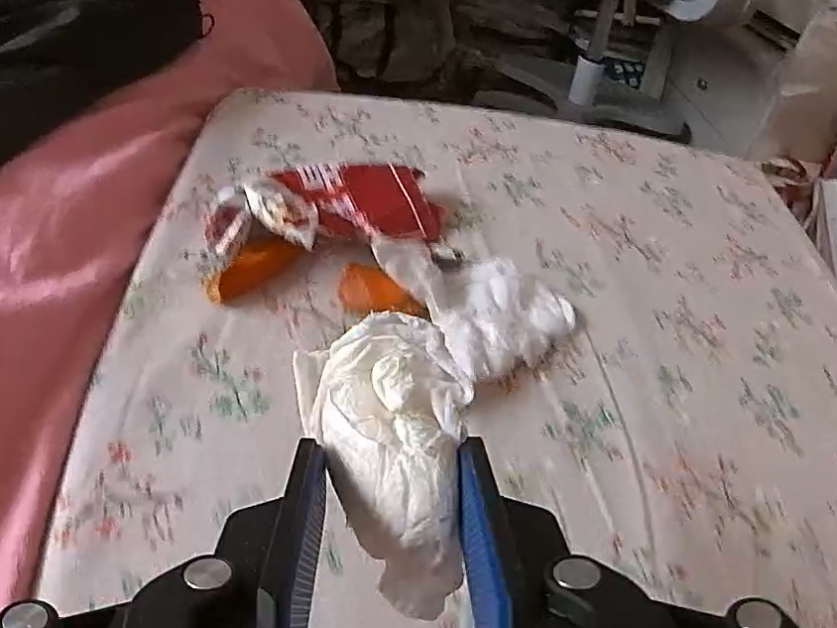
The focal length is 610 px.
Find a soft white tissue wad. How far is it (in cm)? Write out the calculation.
Pixel: (382, 400)
Edge pixels: (339, 497), (462, 438)
Size in the image = √((462 − 339)² + (497 − 438)²) = 136 px
True size ≈ 2.7 cm
Distance from the camera = focal length × true size ÷ size in the image = 610 × 2.7 ÷ 136 = 12.1 cm
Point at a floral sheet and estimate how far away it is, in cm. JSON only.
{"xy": [718, 436], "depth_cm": 28.6}
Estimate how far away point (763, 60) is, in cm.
88.1
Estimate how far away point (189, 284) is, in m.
0.315
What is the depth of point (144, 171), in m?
0.359
